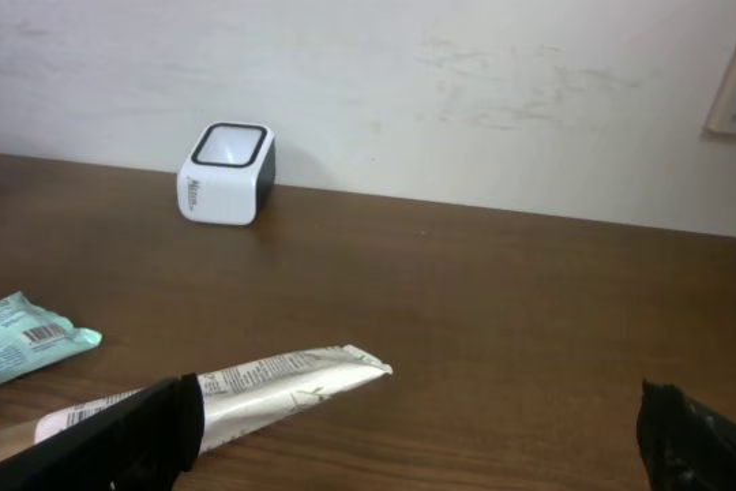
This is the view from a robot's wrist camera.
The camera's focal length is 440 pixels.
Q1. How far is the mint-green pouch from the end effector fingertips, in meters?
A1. 0.333m.

